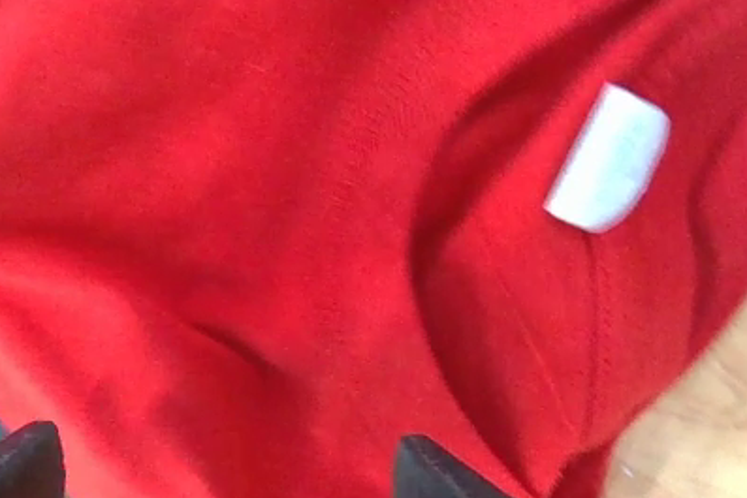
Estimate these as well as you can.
(1) Give me the width of the white label, please.
Solution: 1.6 cm
(2) Looking at this photo, what's the depth of the white label?
1) 31.1 cm 2) 15.4 cm
Solution: 2)
(3) What is the longest measurement of the white label?
1) 6.7 cm 2) 4.1 cm 3) 2.6 cm
Solution: 3)
(4) Let me know the depth of the bright red hooded cloth garment.
1) 17.0 cm 2) 9.2 cm
Solution: 1)
